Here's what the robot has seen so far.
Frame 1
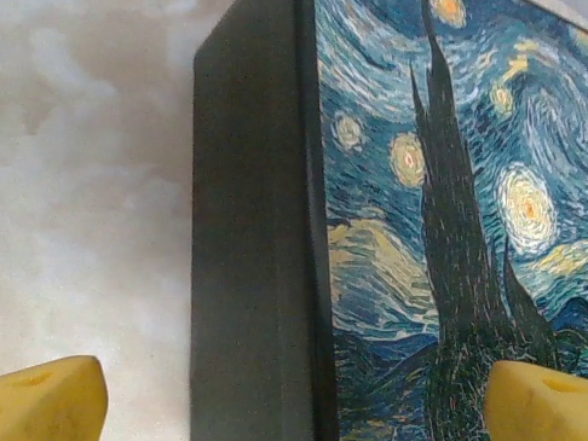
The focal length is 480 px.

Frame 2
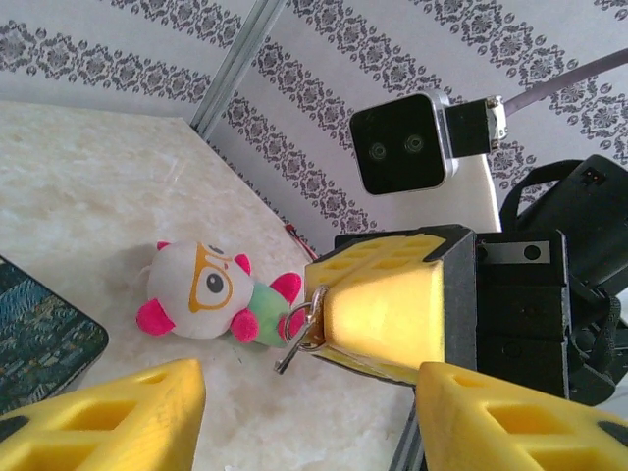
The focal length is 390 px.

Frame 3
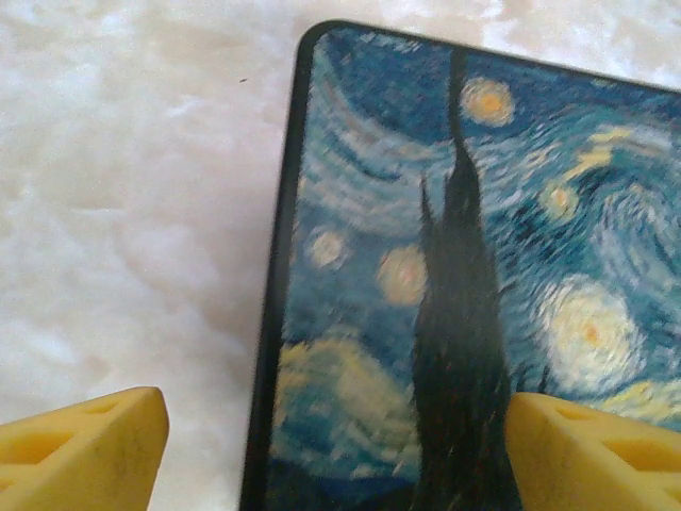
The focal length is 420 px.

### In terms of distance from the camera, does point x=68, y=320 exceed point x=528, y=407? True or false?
true

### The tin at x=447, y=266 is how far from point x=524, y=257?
2.3 cm

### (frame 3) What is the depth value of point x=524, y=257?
11.6 cm

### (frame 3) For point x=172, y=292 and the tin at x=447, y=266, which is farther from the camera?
point x=172, y=292

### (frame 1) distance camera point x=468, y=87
15.4 cm

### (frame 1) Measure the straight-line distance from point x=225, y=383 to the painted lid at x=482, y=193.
9.9 cm

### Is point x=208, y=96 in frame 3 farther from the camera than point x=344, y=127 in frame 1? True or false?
true

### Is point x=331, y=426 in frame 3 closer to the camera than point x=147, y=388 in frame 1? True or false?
true

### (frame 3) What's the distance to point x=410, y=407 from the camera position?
10.1 cm

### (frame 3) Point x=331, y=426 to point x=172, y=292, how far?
11.1 cm

